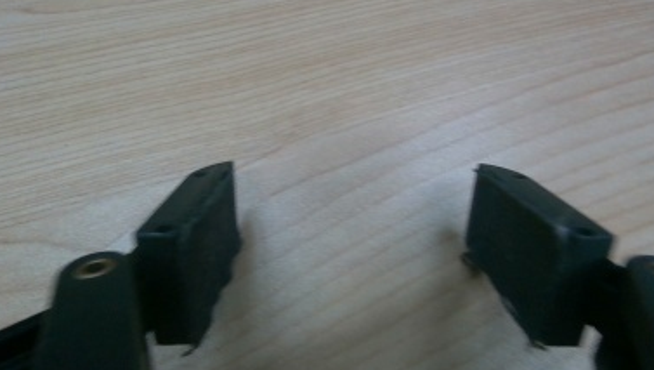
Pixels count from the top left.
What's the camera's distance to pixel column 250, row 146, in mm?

118

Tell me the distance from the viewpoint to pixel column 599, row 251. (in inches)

2.5

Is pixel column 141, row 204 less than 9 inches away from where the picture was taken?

Yes.

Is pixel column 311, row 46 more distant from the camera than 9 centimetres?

Yes.

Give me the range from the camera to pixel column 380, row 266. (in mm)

102

